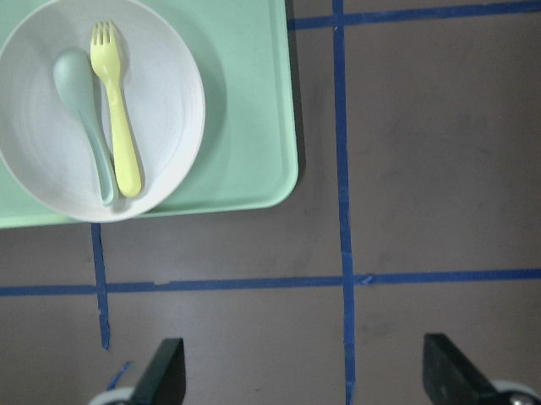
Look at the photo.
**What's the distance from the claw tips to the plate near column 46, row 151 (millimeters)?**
338 millimeters in a straight line.

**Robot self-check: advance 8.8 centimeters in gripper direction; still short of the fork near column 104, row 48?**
yep

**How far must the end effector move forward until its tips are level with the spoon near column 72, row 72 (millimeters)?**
Approximately 208 millimeters.

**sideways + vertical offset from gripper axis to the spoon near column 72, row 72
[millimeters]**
It's 194 millimeters left and 156 millimeters up.

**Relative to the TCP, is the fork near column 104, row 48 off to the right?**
nope

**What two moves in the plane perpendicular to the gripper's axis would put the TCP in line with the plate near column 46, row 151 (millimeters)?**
Shift 234 millimeters left and 85 millimeters up.

